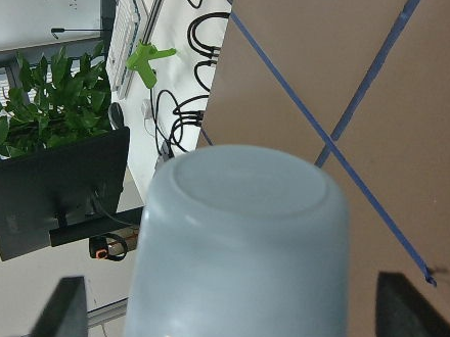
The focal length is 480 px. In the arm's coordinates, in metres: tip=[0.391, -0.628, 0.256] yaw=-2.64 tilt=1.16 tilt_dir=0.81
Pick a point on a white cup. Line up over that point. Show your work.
White cup: at (239, 277)
Going straight down, the gripper lands at: (228, 284)
Gap right in the image ≈ 0.025 m
Gap up in the image ≈ 0.026 m
Image right, in the arm's axes = (cos(yaw), sin(yaw)) = (cos(-2.64), sin(-2.64)) = (-0.877, -0.481)
Image up, in the arm's axes = (-sin(yaw), cos(yaw)) = (0.481, -0.877)
Move = gap right × image right + gap up × image up = 0.025 × (-0.877, -0.481) + 0.026 × (0.481, -0.877) = (-0.009, -0.035) m
Goal = tip + move = (0.391, -0.628) + (-0.009, -0.035) = (0.382, -0.663) m
Distance to move = √((-0.009)² + (-0.035)²) = 0.036 m
Lined up before moving (within 0.02 m)? 0.036 ≥ 0.02, so no
